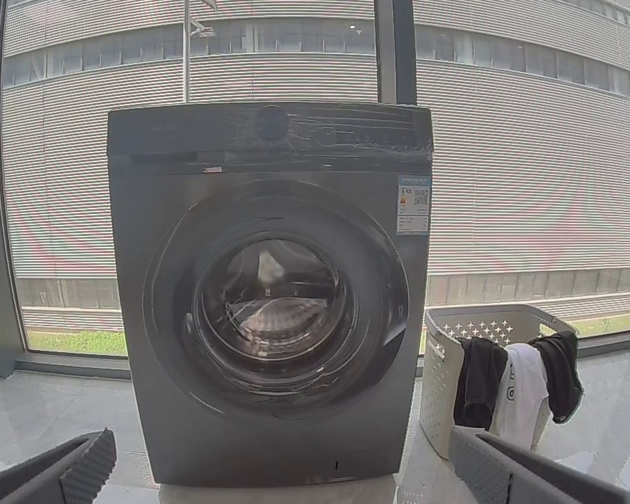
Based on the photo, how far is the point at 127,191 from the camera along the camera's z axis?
572 mm

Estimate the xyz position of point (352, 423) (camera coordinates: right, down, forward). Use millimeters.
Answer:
(87, 372, 731)

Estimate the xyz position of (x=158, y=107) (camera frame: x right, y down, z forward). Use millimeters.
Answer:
(-267, -254, 556)

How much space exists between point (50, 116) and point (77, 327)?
819 millimetres

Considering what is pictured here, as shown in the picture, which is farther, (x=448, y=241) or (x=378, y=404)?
(x=448, y=241)

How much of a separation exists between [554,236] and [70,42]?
1982 millimetres

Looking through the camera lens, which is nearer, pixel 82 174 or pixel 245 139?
pixel 245 139

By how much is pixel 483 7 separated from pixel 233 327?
1.352 meters

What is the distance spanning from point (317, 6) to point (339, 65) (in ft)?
0.741

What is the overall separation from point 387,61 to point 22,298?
5.309 ft

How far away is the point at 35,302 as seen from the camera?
1.159m

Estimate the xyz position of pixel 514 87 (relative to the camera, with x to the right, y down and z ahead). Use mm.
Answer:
(737, -594, 1159)

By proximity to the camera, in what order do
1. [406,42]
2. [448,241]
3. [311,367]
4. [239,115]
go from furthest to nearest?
[448,241]
[406,42]
[311,367]
[239,115]

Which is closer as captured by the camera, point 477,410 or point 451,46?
point 477,410

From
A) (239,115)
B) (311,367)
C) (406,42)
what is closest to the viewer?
(239,115)

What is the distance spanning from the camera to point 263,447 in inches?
28.02

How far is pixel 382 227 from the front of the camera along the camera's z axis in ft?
2.150

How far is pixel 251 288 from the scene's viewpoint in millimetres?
654

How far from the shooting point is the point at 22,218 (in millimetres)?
1094

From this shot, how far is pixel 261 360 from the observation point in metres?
0.689

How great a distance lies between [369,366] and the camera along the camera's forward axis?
2.330 feet

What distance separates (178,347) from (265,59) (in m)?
0.941

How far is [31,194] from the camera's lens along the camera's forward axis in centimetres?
108.2
